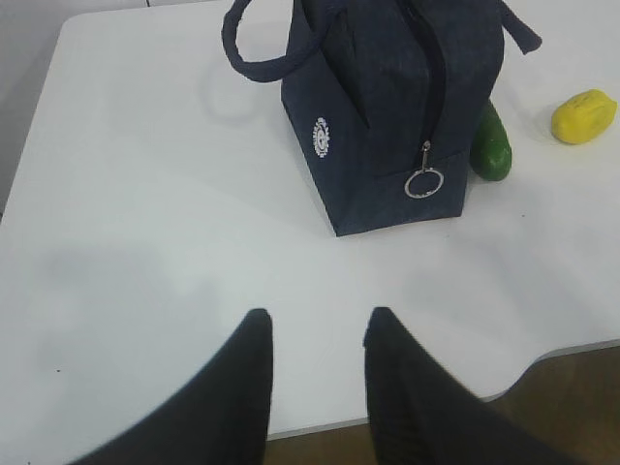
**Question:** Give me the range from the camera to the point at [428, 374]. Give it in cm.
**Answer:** Around 9 cm.

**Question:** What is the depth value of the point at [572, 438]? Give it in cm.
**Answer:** It's roughly 35 cm from the lens.

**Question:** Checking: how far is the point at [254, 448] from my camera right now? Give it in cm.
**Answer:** Close to 9 cm.

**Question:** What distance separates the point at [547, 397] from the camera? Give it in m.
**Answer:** Somewhere near 0.37 m.

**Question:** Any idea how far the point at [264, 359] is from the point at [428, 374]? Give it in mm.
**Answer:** Roughly 34 mm in a straight line.

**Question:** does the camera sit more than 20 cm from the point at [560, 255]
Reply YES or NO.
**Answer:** YES

